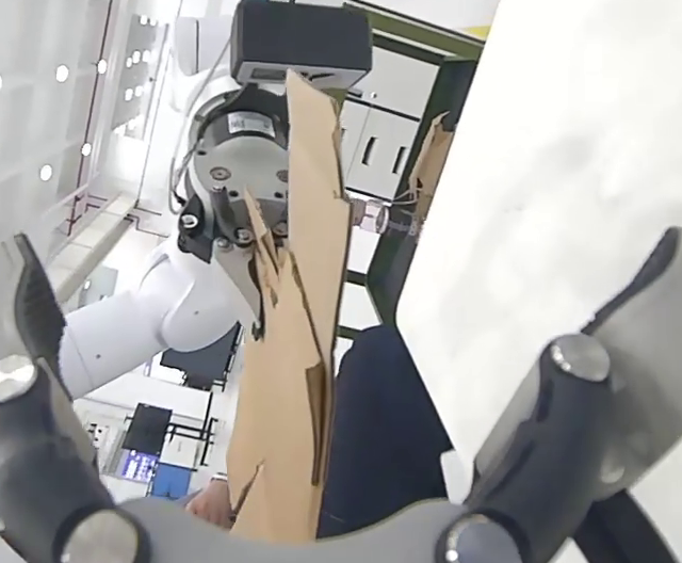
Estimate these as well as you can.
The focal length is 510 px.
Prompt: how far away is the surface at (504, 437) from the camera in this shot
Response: 76 millimetres

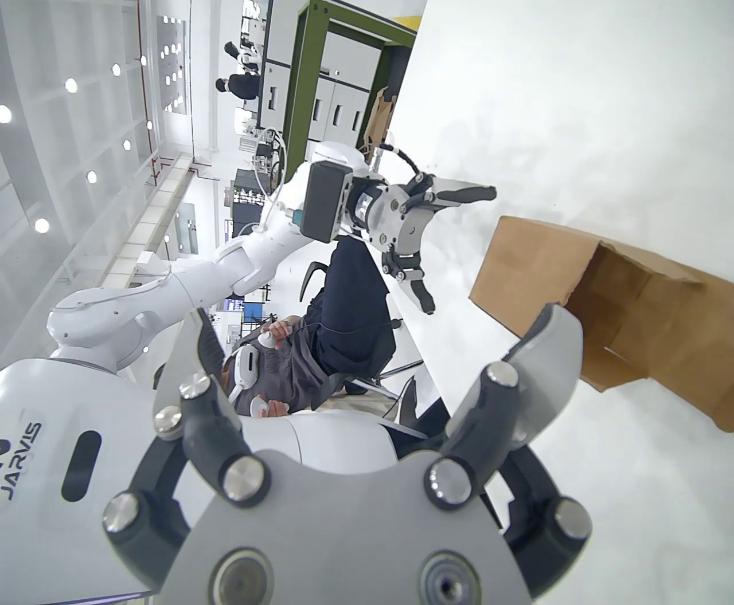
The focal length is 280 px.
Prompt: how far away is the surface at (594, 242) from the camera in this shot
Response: 155 millimetres

